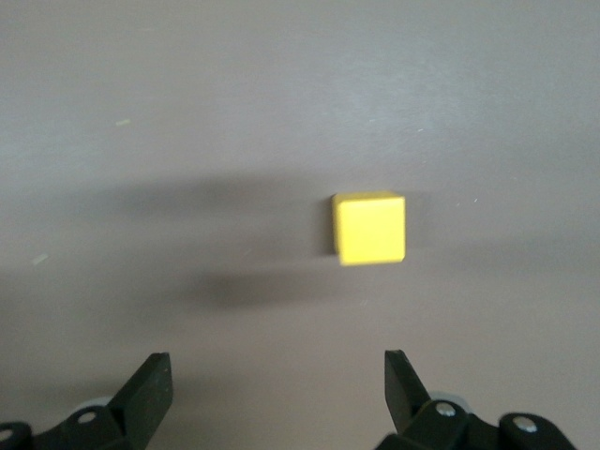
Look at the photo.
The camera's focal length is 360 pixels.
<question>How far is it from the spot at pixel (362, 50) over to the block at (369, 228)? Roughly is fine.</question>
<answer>~14 centimetres</answer>
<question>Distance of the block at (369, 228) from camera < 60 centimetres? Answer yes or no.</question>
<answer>Yes</answer>
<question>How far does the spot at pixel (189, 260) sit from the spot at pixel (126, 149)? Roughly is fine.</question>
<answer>~11 centimetres</answer>
